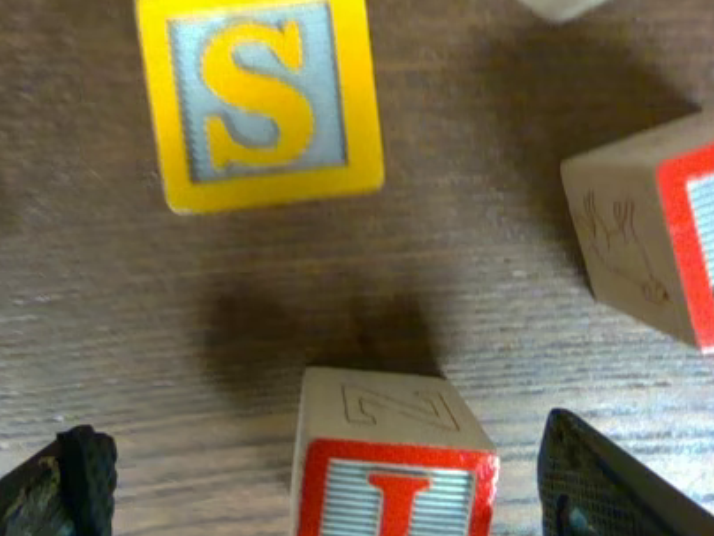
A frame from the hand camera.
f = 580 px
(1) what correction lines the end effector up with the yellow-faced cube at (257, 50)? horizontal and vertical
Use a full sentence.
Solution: Lining up the fingers on the yellow-faced cube at (257, 50) means moving them 6 millimetres to the left and 62 millimetres up.
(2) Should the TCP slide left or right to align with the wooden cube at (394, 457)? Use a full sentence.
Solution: The wooden cube at (394, 457) is positioned to the gripper's right.
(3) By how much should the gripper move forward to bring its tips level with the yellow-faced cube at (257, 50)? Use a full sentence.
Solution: Along the tool axis, the yellow-faced cube at (257, 50) sits beyond the tool tip by 11 millimetres.
